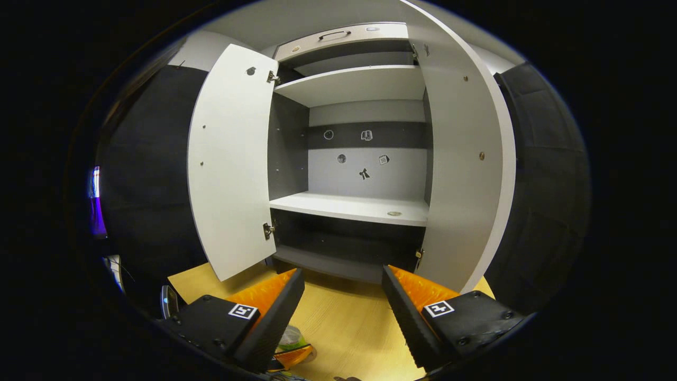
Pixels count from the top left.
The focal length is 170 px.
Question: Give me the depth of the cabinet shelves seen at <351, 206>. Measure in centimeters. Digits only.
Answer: 50.4

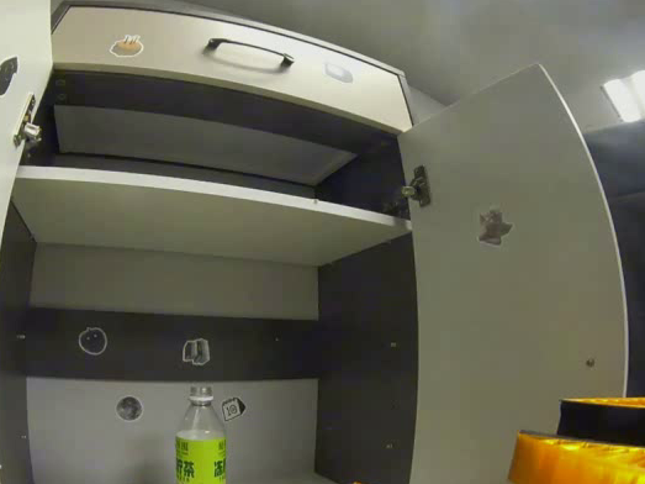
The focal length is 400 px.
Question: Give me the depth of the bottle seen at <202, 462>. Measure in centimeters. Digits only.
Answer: 36.9

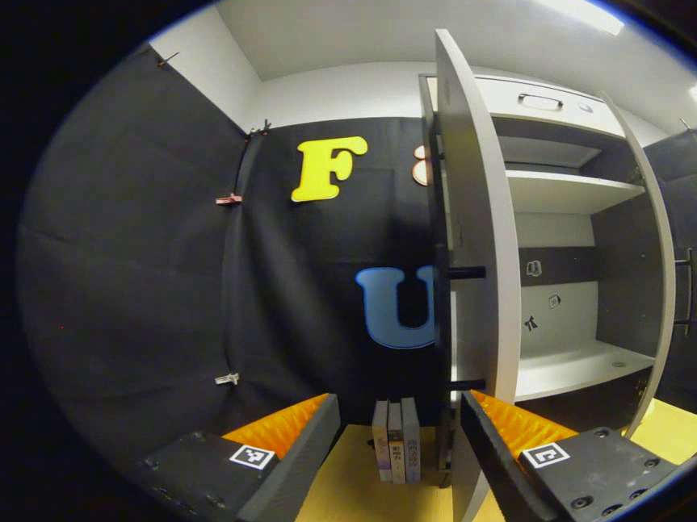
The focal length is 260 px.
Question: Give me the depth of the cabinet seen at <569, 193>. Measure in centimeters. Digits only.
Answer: 40.0

